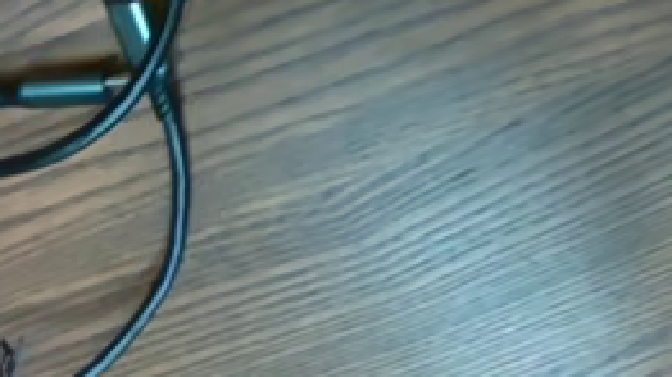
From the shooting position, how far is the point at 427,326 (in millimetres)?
262

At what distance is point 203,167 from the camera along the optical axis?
23.6 cm

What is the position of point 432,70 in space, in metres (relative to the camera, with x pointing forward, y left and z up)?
(0.218, -0.026, 0.031)

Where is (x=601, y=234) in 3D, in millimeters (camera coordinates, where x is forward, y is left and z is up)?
(242, -79, -14)

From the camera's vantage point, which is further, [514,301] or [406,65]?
[514,301]

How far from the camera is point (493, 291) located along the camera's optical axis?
25.4 cm

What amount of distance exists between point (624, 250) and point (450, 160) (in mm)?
62

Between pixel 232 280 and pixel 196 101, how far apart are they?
0.059m

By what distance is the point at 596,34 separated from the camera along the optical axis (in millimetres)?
210

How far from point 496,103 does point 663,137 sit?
0.160ft

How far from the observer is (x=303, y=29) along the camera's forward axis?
0.701 ft

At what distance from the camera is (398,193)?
238mm

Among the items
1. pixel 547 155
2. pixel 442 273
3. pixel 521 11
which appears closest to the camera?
pixel 521 11

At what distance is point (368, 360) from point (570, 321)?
2.54 inches

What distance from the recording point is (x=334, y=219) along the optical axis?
243mm

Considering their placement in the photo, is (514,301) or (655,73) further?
(514,301)

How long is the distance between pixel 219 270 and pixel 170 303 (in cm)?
2.0

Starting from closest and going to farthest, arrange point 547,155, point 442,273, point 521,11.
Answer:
point 521,11 < point 547,155 < point 442,273

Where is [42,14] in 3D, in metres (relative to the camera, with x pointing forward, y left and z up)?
(0.215, 0.074, 0.045)

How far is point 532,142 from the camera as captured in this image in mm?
228

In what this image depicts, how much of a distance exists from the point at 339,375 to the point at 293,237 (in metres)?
0.054

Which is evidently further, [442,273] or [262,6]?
[442,273]

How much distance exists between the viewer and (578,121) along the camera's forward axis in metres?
0.224
